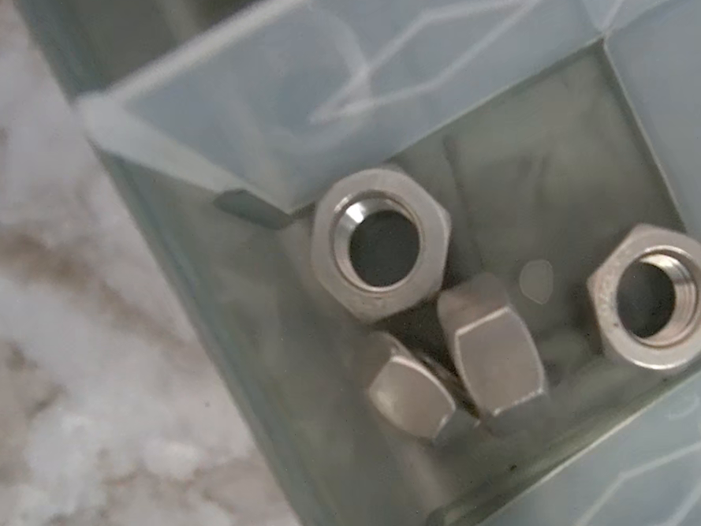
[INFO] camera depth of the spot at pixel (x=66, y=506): 12.1 cm
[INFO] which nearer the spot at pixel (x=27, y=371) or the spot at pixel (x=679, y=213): the spot at pixel (x=679, y=213)
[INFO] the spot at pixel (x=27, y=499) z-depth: 12.3 cm
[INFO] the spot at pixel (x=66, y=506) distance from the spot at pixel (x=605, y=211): 12.4 cm
